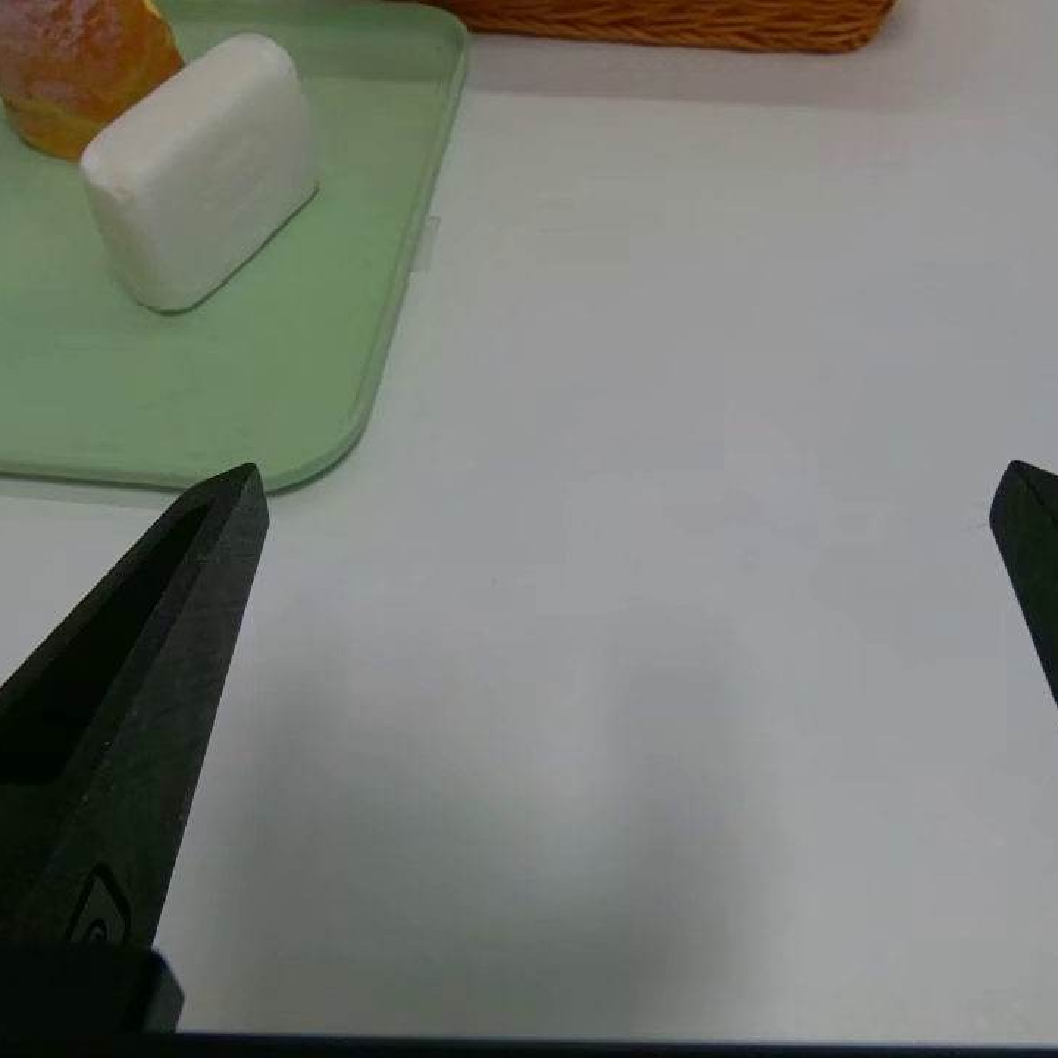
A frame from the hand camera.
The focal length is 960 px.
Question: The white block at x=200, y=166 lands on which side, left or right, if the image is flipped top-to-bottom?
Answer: left

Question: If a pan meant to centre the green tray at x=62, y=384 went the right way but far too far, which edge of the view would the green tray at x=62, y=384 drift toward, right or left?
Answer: right

